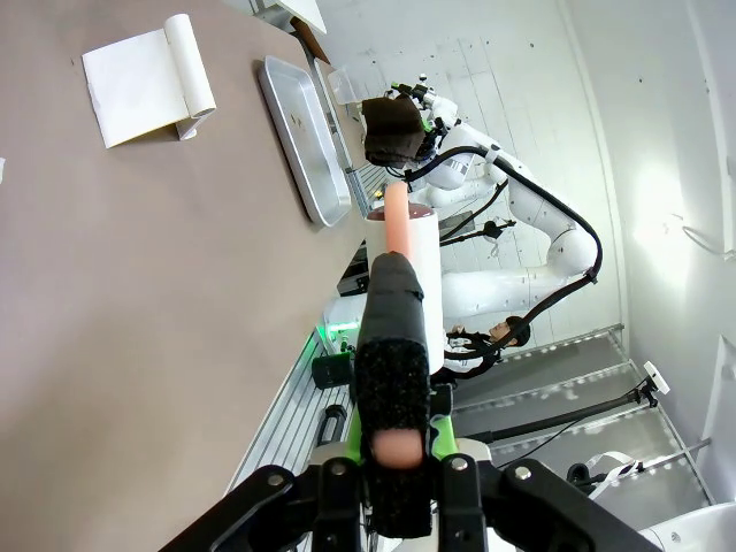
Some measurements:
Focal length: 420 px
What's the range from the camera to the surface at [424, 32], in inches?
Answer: 126.6 in
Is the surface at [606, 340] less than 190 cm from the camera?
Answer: No
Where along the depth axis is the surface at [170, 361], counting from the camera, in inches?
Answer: 13.6 in
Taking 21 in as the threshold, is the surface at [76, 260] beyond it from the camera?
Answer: No
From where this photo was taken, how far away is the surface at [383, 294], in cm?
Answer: 12.1 cm
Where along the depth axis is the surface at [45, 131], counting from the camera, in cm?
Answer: 24.5 cm
